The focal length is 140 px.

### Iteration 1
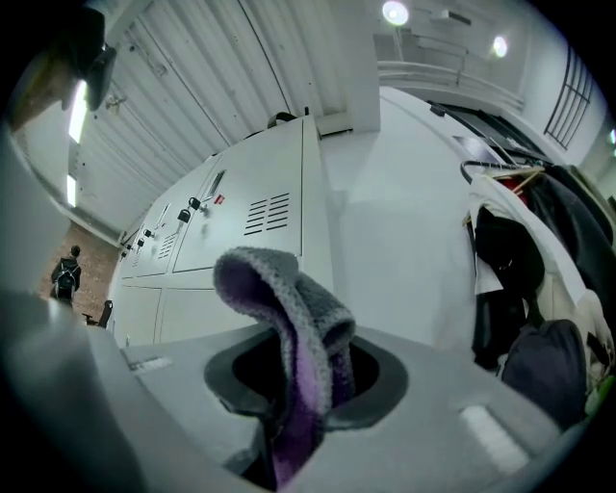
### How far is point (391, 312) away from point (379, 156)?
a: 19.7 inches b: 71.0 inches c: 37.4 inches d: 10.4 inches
c


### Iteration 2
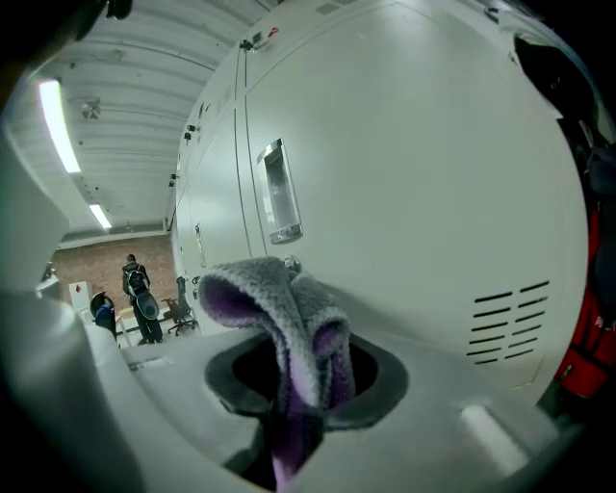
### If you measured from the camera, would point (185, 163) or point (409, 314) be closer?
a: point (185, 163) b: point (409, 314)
b

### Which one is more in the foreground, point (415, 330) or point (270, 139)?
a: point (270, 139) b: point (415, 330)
b

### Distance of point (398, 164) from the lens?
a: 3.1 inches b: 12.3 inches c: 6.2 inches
a

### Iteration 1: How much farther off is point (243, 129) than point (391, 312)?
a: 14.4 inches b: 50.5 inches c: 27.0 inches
c


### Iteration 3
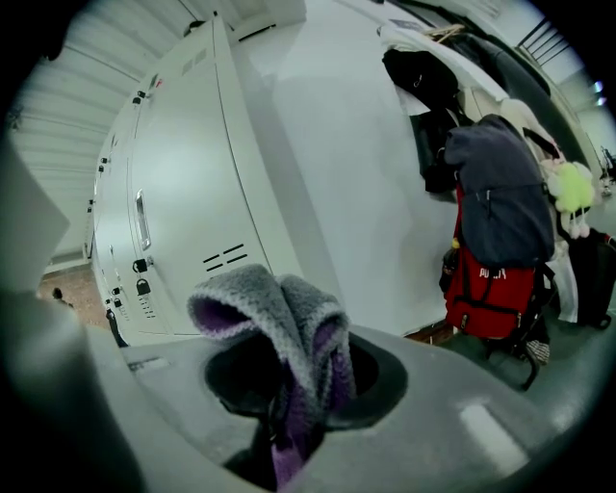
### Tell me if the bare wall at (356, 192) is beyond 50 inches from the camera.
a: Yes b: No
b

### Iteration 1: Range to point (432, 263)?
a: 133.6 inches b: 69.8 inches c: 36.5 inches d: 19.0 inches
d

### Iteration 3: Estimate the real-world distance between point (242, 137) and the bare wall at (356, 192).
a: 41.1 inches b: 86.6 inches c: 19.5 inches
c

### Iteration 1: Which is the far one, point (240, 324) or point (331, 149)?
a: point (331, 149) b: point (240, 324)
a

